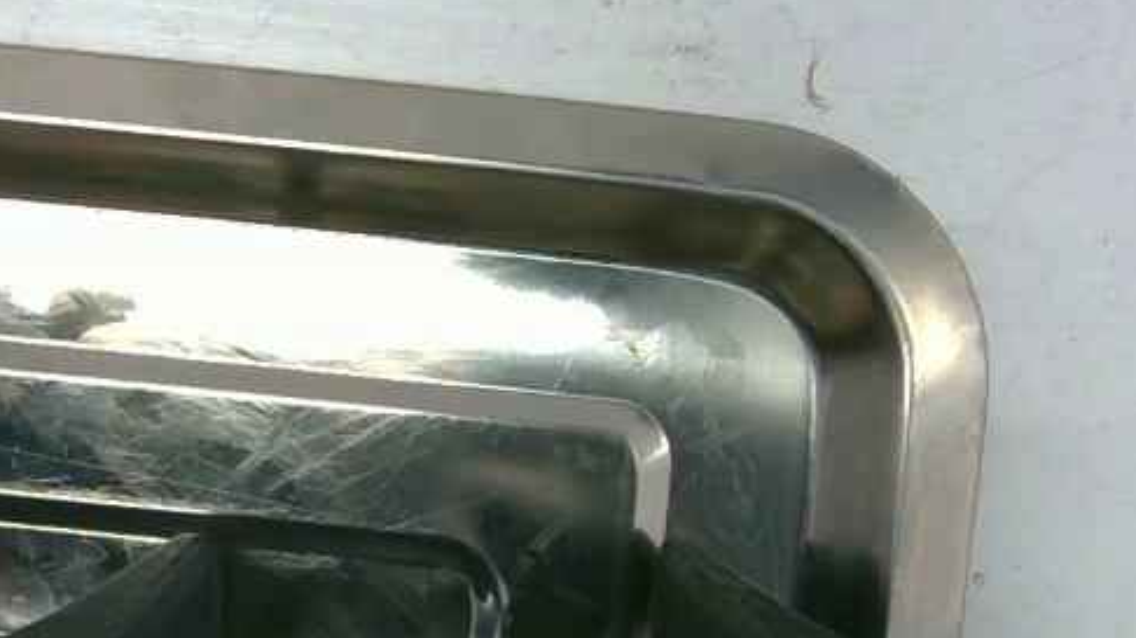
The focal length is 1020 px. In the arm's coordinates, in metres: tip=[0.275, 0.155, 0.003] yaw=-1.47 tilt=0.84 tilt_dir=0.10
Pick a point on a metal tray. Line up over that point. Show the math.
Metal tray: at (57, 283)
Spot straight below the gripper: (432, 557)
Gap right in the picture: about -0.055 m
Gap up in the picture: about 0.040 m
Picture right, in the arm's axes = (cos(yaw), sin(yaw)) = (cos(-1.47), sin(-1.47)) = (0.101, -0.995)
Picture up, in the arm's axes = (-sin(yaw), cos(yaw)) = (0.995, 0.101)
Move = gap right * picture right + gap up * picture up = -0.055 * (0.101, -0.995) + 0.040 * (0.995, 0.101) = (0.034, 0.059) m
New position = tip + move = (0.275, 0.155) + (0.034, 0.059) = (0.309, 0.214) m
Distance to move = sqrt(0.034^2 + 0.059^2) = 0.068 m
Lined up before the move (within 0.02 m)? 0.068 >= 0.02, so no
